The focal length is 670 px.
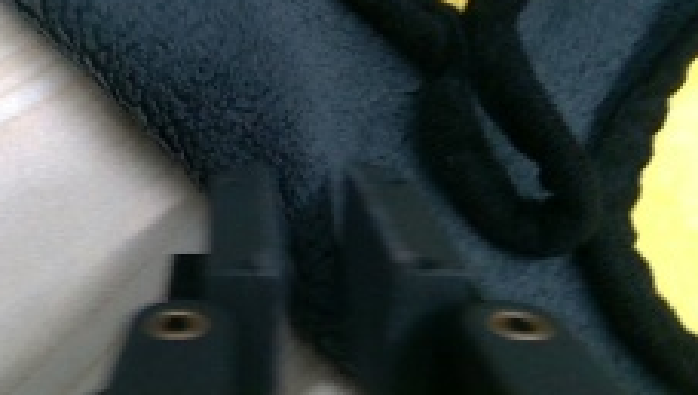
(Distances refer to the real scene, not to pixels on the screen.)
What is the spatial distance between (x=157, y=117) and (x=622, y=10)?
3.77 inches

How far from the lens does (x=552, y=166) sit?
0.344 ft

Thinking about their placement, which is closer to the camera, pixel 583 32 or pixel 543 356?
pixel 543 356

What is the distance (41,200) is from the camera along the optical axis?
0.348 feet

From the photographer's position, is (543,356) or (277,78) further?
(277,78)

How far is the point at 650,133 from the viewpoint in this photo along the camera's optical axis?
120 millimetres

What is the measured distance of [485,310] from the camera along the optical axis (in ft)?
0.244

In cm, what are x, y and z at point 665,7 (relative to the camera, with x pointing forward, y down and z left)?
(14.2, -3.8, -6.2)

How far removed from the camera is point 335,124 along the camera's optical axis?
0.332ft

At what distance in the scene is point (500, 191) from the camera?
0.102 m

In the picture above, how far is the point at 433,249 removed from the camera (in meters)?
0.079

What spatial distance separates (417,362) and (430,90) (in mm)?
47

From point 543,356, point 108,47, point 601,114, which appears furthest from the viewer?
point 601,114

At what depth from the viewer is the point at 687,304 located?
106 mm

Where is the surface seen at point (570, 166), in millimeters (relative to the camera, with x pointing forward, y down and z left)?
(104, -5, -32)

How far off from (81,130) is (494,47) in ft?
0.237

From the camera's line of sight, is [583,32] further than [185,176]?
Yes

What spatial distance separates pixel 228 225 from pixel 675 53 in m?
0.096

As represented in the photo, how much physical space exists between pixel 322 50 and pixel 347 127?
0.051 ft

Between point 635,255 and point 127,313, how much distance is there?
0.078 m

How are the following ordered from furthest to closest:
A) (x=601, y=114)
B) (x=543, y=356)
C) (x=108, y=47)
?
(x=601, y=114), (x=108, y=47), (x=543, y=356)

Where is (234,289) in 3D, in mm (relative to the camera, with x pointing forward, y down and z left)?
(71, 10, 13)

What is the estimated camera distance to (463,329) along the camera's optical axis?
72 mm
